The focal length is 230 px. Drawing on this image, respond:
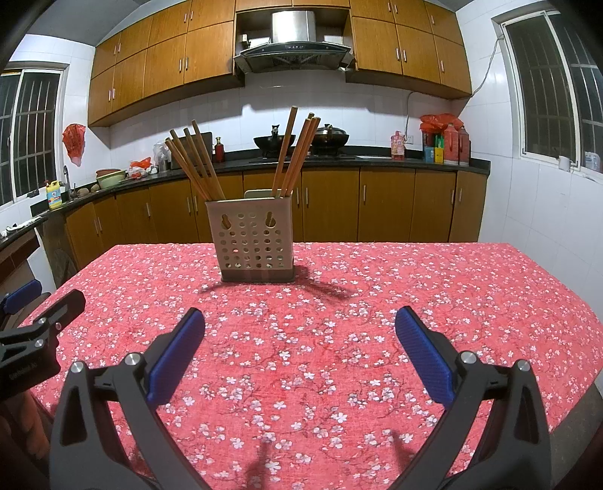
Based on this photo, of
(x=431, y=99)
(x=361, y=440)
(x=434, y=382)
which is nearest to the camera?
(x=434, y=382)

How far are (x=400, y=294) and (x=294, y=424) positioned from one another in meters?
0.251

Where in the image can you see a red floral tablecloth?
(377,339)

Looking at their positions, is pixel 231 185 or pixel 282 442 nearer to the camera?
pixel 282 442

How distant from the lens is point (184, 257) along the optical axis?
1.547ft

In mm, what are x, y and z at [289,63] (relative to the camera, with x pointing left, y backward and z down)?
(88, -1423, -1452)

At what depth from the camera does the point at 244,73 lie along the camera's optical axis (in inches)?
60.46

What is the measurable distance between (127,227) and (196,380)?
1869 mm

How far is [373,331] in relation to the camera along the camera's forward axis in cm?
26.5

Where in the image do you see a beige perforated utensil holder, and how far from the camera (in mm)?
(251, 243), 355 mm

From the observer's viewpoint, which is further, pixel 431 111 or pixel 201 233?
pixel 431 111

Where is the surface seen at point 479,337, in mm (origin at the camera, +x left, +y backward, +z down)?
(-237, -221, 121)

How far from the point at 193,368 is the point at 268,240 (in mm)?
215

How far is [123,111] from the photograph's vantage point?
1381 millimetres

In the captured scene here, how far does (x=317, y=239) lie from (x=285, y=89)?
1.318 m

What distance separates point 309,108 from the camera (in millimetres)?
1723

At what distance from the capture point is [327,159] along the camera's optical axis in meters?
1.431

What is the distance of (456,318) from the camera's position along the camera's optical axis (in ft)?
0.859

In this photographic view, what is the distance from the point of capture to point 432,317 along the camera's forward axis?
273 mm
